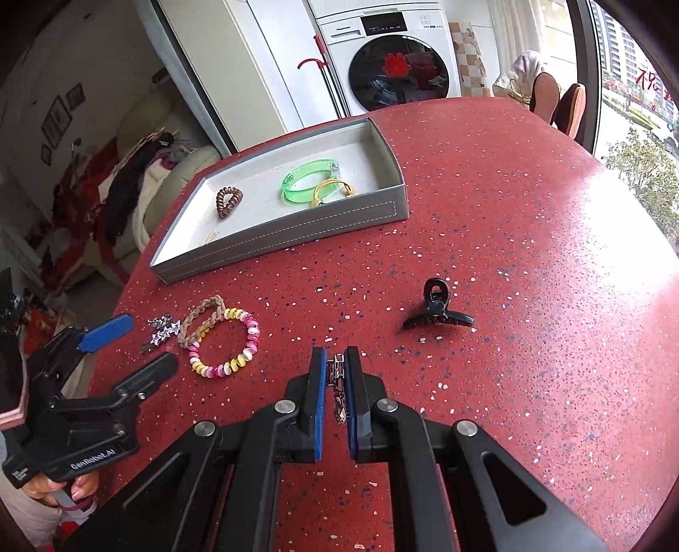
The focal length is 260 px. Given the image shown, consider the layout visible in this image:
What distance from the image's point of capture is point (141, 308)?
28.3 centimetres

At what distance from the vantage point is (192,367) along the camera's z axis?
18.6cm

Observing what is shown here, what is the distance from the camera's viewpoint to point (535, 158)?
0.720 feet

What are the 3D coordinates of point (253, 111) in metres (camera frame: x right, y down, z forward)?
(-0.335, -0.756, 0.879)

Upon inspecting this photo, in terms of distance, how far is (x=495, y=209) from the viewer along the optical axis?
194mm

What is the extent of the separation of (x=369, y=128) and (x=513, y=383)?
1.174 ft

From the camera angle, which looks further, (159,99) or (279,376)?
(159,99)

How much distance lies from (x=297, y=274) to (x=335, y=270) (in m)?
0.034

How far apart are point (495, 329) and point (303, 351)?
5.02 inches

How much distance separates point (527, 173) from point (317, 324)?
275 millimetres

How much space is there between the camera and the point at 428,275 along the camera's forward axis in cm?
17.8

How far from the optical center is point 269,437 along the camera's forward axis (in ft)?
0.200

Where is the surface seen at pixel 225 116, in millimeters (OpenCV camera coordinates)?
(-471, -764, 892)

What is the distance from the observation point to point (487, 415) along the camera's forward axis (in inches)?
4.44

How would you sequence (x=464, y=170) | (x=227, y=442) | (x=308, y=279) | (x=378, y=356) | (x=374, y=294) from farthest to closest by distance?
1. (x=464, y=170)
2. (x=308, y=279)
3. (x=374, y=294)
4. (x=378, y=356)
5. (x=227, y=442)

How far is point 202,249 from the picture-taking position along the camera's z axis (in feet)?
0.774

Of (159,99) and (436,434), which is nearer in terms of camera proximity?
(436,434)

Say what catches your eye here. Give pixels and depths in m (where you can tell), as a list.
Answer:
- gold open bangle [333,191]
- white washing machine [394,63]
- translucent green bangle [307,181]
- small metal link chain [338,389]
- brown coiled hair tie [229,201]
- grey tray [276,237]: 0.230 m
